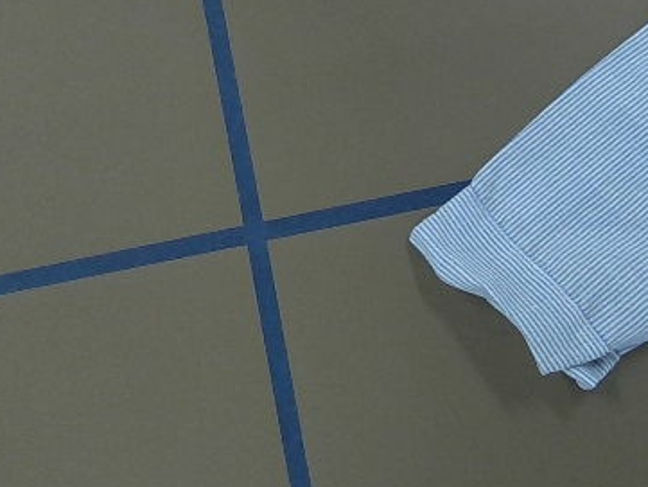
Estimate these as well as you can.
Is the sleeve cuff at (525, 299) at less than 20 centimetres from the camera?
No

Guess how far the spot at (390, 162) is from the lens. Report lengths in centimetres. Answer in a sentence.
In this image, the depth of the spot at (390, 162) is roughly 42.4 centimetres.

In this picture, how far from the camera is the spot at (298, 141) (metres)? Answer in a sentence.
The estimated depth of the spot at (298, 141) from the camera is 0.428 metres.

